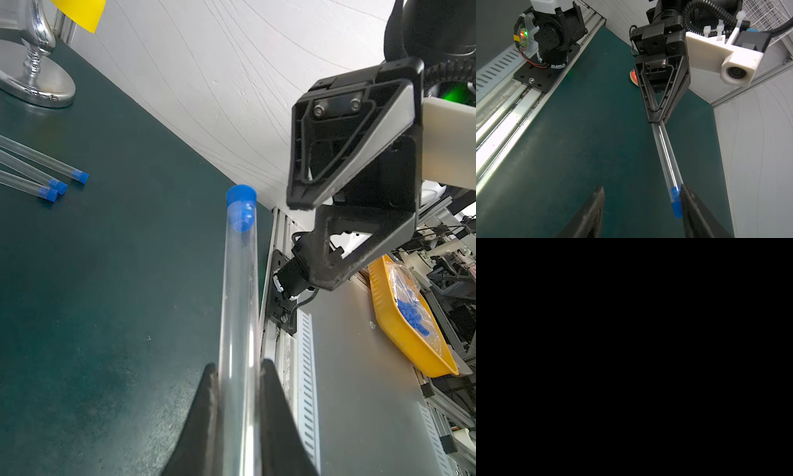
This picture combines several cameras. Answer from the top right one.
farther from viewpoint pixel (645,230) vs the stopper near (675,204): Pixel (645,230).
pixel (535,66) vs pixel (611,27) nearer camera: Pixel (535,66).
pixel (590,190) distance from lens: 12 in.
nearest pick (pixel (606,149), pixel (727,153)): Pixel (606,149).
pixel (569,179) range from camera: 12 in.
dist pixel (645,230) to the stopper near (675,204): 12 in.
